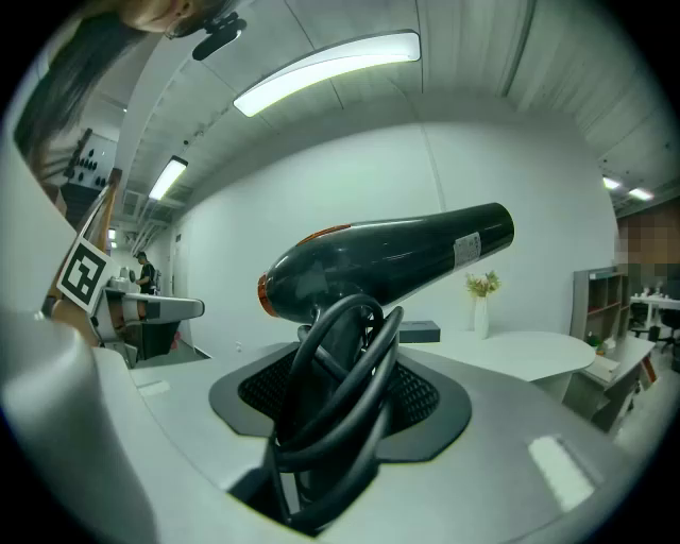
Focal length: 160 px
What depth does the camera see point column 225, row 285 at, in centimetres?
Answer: 149.0 cm
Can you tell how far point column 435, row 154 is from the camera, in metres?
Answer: 0.813 m
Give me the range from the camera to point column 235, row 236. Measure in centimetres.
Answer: 146.5 cm
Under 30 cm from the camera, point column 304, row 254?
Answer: Yes
